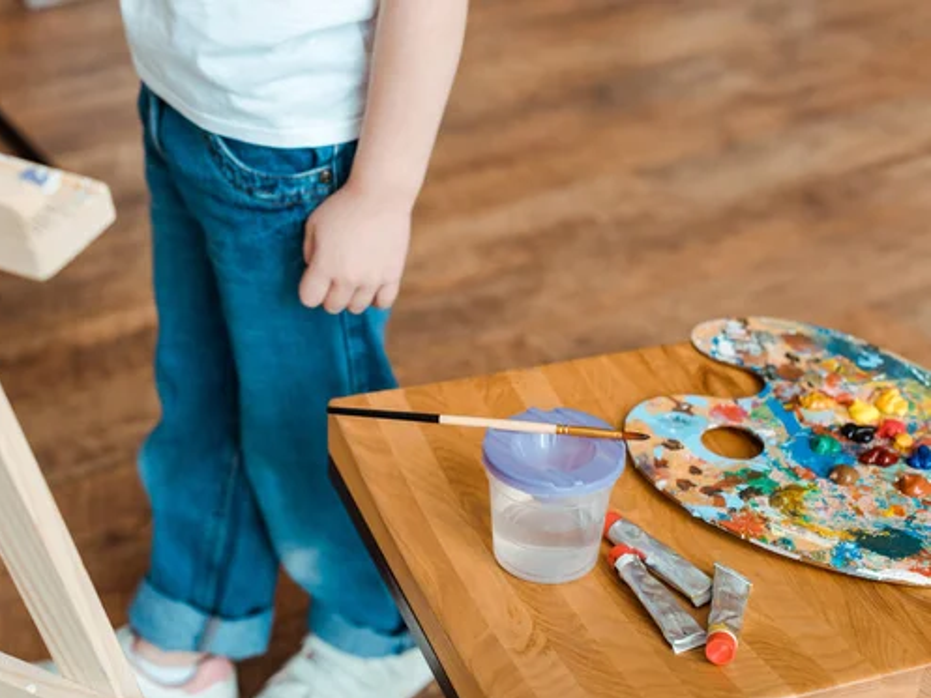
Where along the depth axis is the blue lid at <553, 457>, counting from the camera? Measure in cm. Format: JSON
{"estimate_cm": 119.4}
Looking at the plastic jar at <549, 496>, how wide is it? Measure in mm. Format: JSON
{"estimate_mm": 67}
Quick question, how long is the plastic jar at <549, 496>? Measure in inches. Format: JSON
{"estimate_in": 3.9}
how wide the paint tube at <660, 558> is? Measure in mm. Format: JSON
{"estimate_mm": 17}
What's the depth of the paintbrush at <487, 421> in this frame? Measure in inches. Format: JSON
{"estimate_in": 46.0}
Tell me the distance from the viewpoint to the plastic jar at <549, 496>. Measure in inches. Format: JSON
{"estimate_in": 44.7}
